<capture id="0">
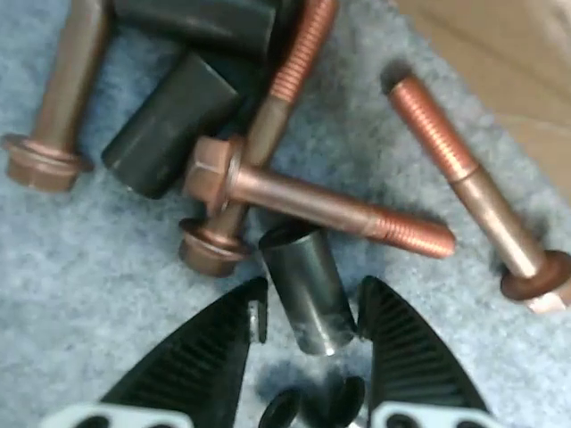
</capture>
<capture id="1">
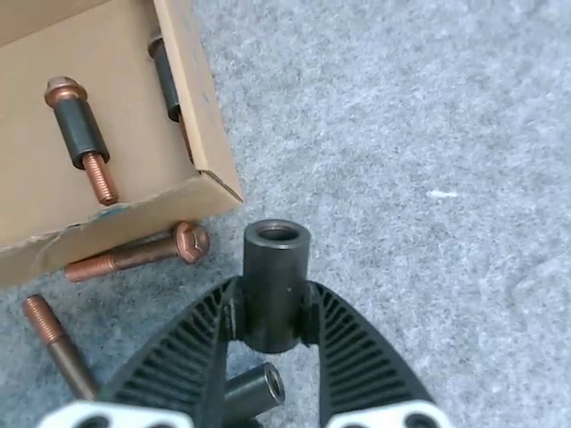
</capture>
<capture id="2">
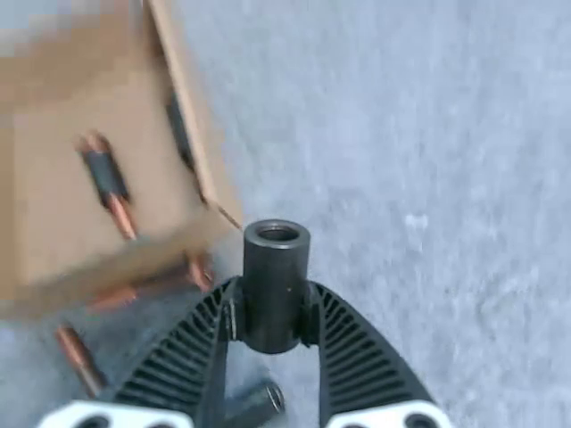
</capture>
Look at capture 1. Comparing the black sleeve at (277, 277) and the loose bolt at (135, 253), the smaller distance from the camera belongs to the black sleeve.
